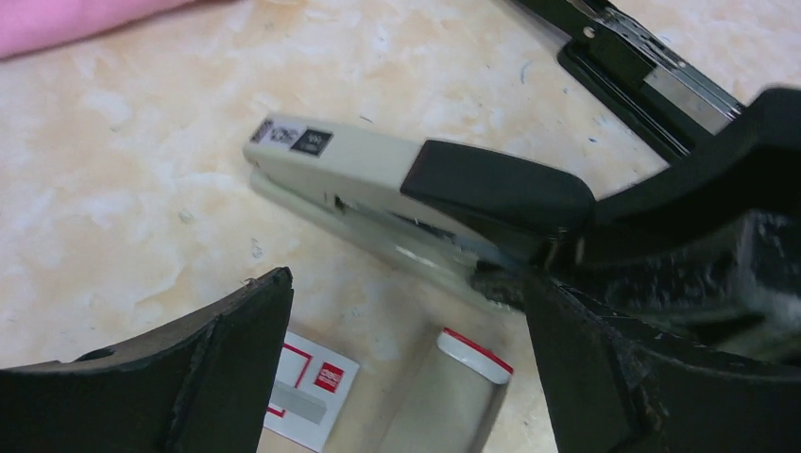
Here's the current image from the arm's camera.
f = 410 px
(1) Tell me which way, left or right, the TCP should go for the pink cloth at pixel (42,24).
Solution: left
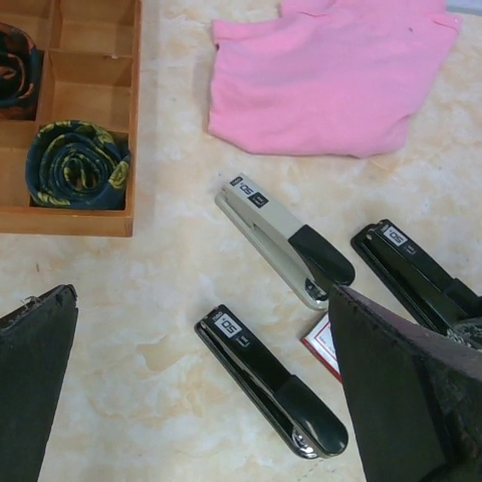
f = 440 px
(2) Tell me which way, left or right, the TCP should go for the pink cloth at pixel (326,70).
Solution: right
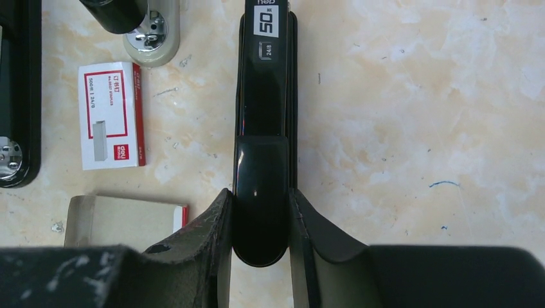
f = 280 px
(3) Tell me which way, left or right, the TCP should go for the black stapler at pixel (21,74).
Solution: left
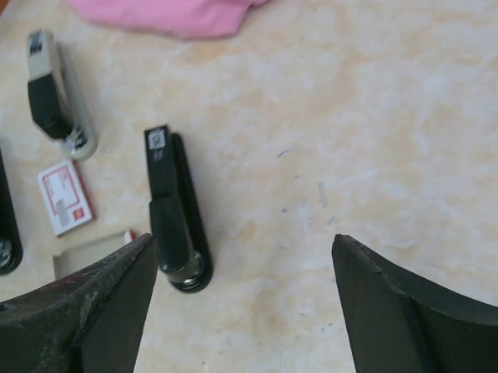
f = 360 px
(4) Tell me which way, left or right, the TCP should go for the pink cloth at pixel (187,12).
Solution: left
